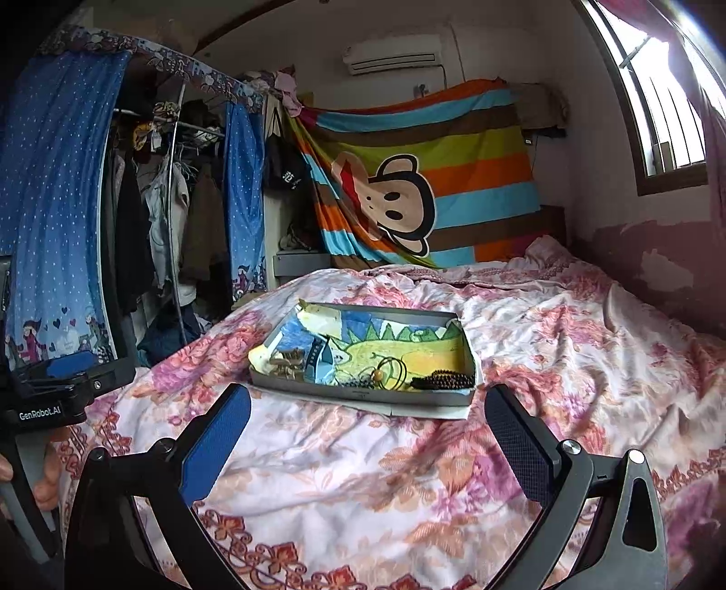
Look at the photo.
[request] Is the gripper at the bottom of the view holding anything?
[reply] No, its jaws are empty.
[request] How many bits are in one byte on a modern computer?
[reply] Eight bits
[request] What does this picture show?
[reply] It shows a bedroom seen from a gripper's camera, with a shallow box of small items sitting on a bed with floral bedding.
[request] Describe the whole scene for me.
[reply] A bed with pink and white floral bedding fills most of the view, with a shallow box of beaded and other small items on it. Behind it hangs a striped cloth with a cartoon monkey face, below a wall-mounted air conditioner. Clothes hang behind blue curtains on the left, and a barred window lets in light on the right.
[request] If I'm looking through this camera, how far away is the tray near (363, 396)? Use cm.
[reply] Depth: 37.8 cm.
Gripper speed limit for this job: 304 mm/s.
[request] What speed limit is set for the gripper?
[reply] 304 mm/s
